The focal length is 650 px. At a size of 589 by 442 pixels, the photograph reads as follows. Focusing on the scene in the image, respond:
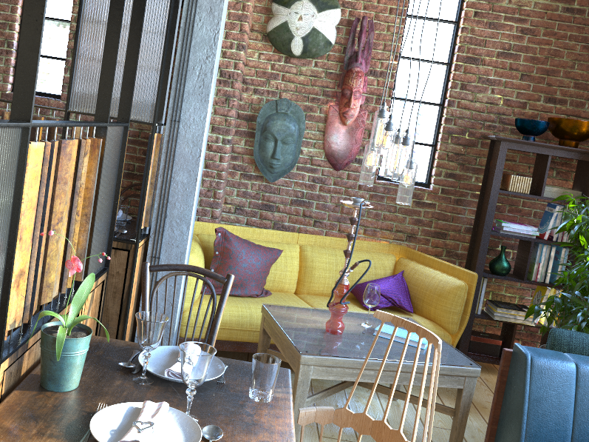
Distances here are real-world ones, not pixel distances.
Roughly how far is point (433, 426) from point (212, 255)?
5.65 ft

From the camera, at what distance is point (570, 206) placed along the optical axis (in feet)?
14.1

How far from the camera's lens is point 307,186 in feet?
16.3

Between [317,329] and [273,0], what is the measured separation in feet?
8.21

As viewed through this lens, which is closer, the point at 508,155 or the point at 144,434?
the point at 144,434

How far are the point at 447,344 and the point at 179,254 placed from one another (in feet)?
4.93

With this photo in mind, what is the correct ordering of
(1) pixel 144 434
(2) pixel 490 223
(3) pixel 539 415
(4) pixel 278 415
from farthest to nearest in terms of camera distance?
(2) pixel 490 223, (3) pixel 539 415, (4) pixel 278 415, (1) pixel 144 434

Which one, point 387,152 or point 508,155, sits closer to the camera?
point 387,152

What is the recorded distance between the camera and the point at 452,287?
4.39m

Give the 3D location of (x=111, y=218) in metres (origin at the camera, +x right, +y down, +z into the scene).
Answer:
(-0.74, -0.01, 2.60)

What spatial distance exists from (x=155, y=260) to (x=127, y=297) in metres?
0.30

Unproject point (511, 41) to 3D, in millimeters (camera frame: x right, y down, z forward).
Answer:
(1580, -1314, 4853)

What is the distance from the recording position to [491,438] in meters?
2.70

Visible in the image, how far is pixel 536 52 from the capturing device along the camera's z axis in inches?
191

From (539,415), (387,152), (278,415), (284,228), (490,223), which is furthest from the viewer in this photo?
(284,228)

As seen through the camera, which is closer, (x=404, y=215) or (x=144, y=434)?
(x=144, y=434)

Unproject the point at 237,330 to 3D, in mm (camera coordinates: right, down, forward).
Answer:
(-342, 654, 3939)

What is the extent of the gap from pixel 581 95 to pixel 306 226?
2.23 metres

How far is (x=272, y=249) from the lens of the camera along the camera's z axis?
175 inches

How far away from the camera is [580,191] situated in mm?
4778

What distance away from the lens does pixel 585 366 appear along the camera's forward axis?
2539mm

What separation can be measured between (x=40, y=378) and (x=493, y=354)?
383 centimetres

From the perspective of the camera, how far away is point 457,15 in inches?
193
